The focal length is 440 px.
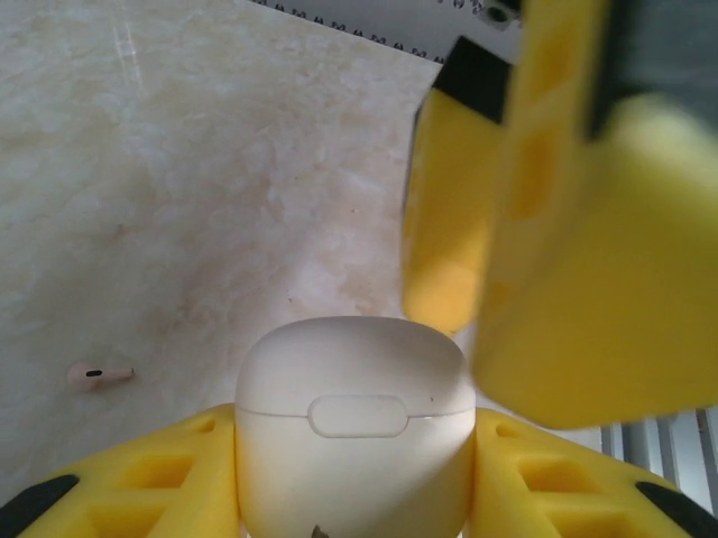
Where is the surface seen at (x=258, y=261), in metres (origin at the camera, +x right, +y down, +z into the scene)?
(-0.068, -0.008, 0.322)

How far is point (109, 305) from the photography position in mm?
283

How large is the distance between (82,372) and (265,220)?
0.162 meters

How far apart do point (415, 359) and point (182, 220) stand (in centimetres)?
29.4

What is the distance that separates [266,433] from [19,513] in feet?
0.112

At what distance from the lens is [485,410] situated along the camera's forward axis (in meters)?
0.086

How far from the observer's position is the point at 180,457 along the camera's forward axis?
70 millimetres

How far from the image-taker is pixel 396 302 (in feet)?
1.051

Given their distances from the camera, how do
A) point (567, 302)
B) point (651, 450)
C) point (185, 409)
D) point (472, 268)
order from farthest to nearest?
1. point (651, 450)
2. point (185, 409)
3. point (472, 268)
4. point (567, 302)

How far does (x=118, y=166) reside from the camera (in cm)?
35.4

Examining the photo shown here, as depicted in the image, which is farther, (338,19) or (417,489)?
(338,19)

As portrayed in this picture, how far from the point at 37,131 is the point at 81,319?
19.2 centimetres

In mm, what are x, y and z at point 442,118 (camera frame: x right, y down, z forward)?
(23, -40, 113)

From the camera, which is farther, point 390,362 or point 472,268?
point 472,268

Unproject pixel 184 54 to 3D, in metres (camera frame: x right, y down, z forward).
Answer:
(-0.175, -0.229, 0.459)

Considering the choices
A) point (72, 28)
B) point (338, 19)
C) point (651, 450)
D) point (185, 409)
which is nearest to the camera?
point (185, 409)

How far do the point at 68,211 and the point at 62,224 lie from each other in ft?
0.043

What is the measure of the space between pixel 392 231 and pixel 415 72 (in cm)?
25.5

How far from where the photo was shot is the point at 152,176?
0.353 meters

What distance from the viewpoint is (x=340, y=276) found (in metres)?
0.326

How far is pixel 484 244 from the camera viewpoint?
11.5 centimetres

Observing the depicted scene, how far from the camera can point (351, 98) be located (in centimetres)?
46.2
